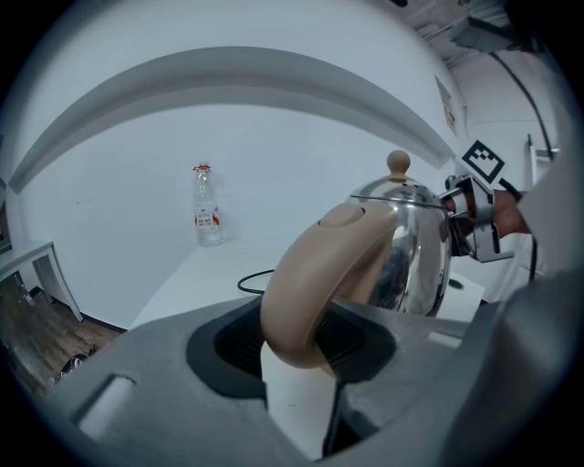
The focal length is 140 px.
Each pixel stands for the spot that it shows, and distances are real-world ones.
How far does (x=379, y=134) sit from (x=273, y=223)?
0.748m

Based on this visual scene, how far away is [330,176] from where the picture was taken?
584 mm

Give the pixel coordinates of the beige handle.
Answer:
(319, 270)

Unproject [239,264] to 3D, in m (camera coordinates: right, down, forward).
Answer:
(-0.148, 0.089, 0.367)

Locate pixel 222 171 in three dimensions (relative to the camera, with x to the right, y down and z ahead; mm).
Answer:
(-265, -233, 463)

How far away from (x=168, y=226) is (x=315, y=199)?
0.636 metres

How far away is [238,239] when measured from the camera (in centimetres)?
54.7

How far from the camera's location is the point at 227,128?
42.0cm

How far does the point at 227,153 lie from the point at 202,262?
15.66 inches

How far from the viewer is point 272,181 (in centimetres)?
52.6

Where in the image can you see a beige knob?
(398, 163)

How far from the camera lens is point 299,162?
532mm

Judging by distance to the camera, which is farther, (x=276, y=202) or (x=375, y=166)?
(x=375, y=166)

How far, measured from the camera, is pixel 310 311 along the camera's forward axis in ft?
0.224

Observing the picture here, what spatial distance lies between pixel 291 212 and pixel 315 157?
0.259 metres

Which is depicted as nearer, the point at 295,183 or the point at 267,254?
the point at 267,254

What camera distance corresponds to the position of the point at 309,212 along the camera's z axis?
604mm

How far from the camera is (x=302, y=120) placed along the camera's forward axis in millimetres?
483

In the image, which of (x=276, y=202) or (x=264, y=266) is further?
(x=276, y=202)
